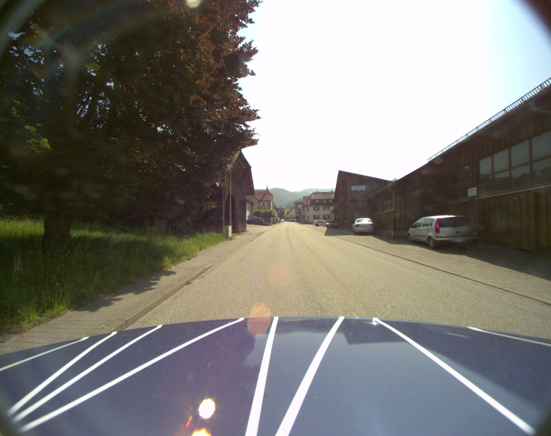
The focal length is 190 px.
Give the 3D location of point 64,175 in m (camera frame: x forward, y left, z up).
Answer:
(4.36, 4.77, 1.01)

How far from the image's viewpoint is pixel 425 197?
13565 millimetres

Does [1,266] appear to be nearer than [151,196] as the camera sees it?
Yes

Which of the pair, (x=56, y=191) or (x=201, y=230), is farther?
(x=201, y=230)

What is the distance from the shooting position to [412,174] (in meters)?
13.4

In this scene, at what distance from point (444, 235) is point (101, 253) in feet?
41.3

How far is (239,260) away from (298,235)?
10917mm

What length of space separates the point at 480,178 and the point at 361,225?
837cm

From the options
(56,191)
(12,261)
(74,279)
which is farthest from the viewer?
(56,191)

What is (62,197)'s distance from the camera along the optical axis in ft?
18.4

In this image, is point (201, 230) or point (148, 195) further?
point (201, 230)

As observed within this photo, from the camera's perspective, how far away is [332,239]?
1568 centimetres

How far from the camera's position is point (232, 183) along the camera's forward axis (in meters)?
16.9

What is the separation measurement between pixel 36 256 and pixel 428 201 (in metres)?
18.7

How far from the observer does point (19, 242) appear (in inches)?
282

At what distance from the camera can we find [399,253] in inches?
359

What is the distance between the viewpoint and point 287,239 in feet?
50.6

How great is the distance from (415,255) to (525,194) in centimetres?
415

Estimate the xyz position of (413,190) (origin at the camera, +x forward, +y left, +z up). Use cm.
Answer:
(1375, -974, 211)

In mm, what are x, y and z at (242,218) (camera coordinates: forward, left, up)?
(20649, 3650, 181)

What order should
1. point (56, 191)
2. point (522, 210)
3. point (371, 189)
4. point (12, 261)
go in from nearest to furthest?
point (12, 261)
point (56, 191)
point (522, 210)
point (371, 189)

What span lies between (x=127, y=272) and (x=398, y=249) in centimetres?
1141

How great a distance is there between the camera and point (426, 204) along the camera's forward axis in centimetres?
1350
